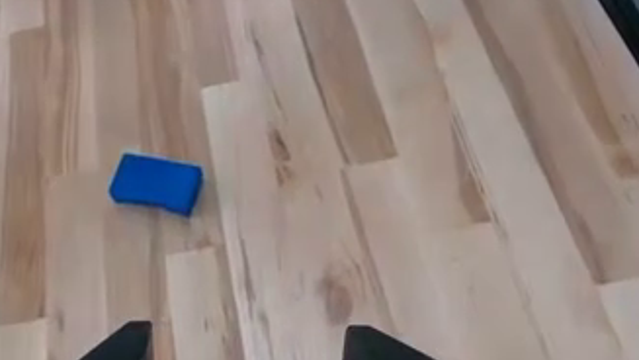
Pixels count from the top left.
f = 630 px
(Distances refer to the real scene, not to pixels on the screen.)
Calculate the distance from the point at x=483, y=141 to the point at x=172, y=286.
Answer:
approx 9.5 inches
Say the depth of the point at x=172, y=286.
Answer:
Roughly 16.5 inches from the viewpoint.
So how far away from us is the point at x=169, y=47 in this picture?
Answer:
That's 21.2 inches.
